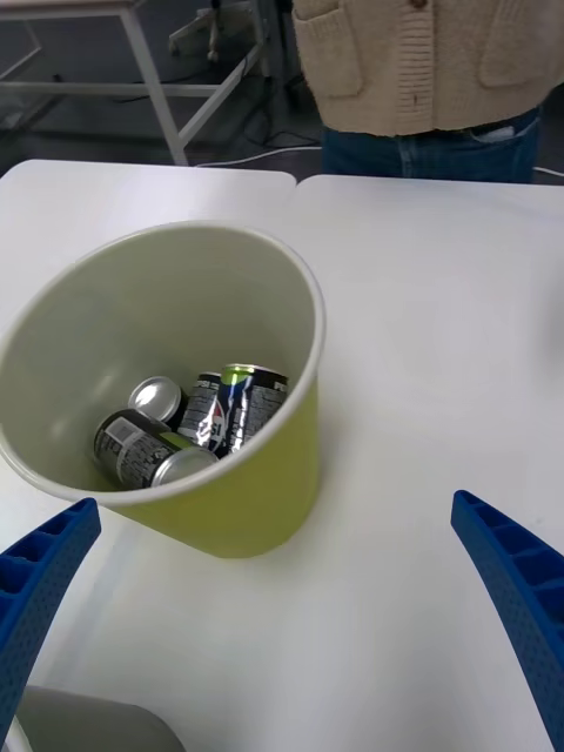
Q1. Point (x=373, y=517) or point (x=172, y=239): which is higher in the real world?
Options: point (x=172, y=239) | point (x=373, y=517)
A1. point (x=172, y=239)

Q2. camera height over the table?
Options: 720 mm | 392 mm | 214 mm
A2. 392 mm

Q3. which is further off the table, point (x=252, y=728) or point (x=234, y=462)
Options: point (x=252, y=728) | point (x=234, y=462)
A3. point (x=234, y=462)

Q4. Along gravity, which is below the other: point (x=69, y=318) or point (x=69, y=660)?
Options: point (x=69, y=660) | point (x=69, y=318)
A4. point (x=69, y=660)

